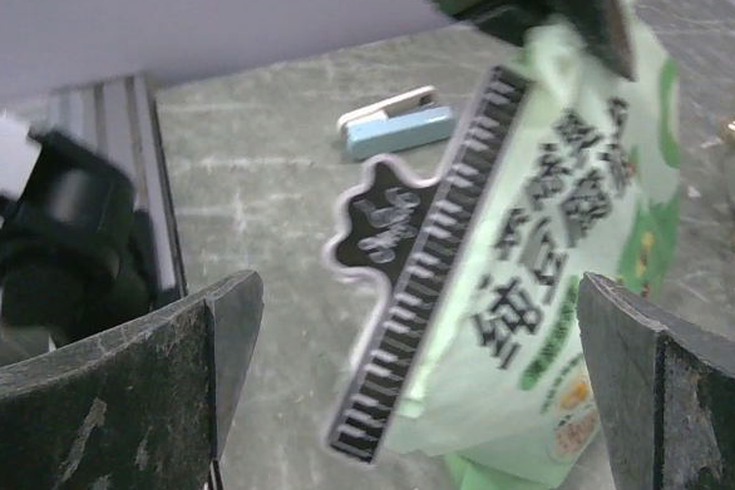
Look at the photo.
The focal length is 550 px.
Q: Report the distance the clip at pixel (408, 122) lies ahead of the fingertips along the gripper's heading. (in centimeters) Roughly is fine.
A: 31 cm ahead.
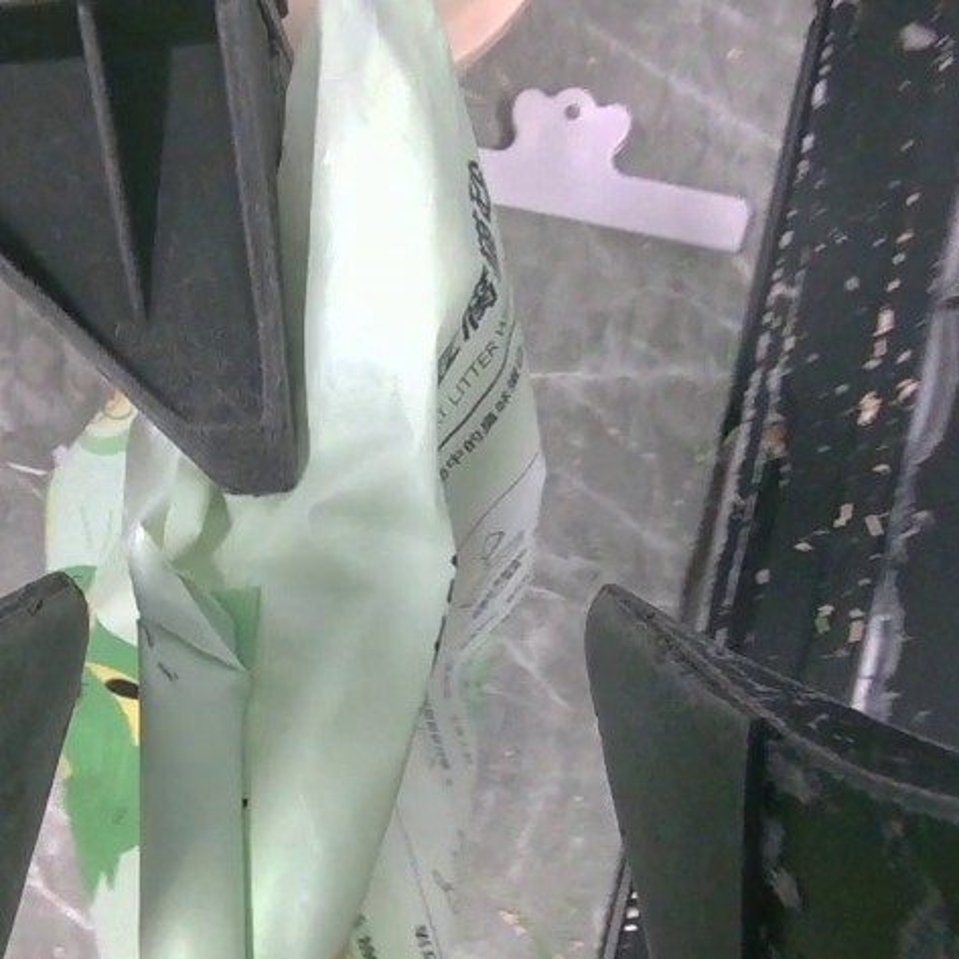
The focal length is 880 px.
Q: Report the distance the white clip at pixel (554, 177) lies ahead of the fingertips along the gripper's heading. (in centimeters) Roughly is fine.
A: 23 cm ahead.
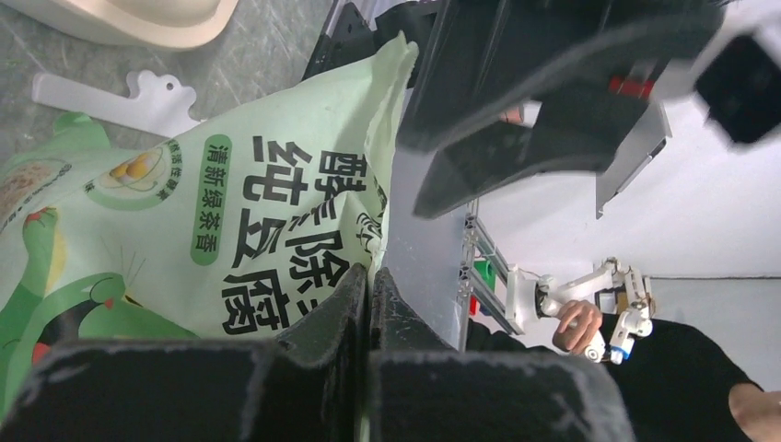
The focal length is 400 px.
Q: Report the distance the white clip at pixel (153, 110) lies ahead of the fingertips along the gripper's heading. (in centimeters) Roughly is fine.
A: 18 cm ahead.
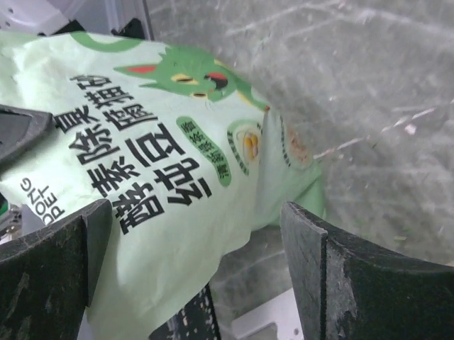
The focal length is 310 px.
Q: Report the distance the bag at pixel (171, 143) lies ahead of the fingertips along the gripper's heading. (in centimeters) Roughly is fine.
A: 4 cm ahead.
